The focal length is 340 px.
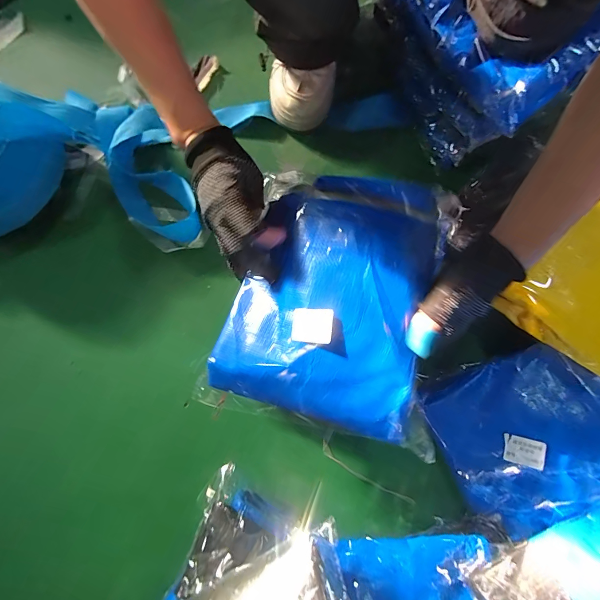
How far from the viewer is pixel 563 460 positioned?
14.71 inches

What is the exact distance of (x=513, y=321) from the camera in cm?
43.9

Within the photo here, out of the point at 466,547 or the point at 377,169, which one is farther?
the point at 377,169

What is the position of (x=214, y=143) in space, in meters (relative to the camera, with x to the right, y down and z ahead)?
(-0.081, -0.149, 0.319)

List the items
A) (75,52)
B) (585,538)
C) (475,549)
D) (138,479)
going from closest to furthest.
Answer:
(585,538) < (475,549) < (138,479) < (75,52)

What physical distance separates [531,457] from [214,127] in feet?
1.61

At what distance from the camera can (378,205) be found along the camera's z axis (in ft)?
1.08

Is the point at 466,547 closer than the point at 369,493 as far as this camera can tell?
Yes

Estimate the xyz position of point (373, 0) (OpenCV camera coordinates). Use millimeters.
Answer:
(106, -434, 494)

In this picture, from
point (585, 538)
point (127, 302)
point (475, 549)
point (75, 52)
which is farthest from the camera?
point (75, 52)

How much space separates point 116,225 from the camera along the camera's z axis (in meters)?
0.50

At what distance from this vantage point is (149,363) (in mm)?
473

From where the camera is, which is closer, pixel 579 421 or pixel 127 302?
pixel 579 421

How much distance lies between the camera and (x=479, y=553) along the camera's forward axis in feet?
1.15

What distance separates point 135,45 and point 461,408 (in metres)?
0.51

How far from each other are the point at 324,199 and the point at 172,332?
29.1 centimetres

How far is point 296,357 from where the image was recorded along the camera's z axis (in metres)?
0.32

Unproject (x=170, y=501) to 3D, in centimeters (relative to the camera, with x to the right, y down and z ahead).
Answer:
(-16.9, 26.2, 43.3)

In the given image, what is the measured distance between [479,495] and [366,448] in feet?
0.46

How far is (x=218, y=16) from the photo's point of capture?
0.57m

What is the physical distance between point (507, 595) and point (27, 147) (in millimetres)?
737

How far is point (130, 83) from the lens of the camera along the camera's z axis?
535mm

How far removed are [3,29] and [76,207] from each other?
0.38 metres
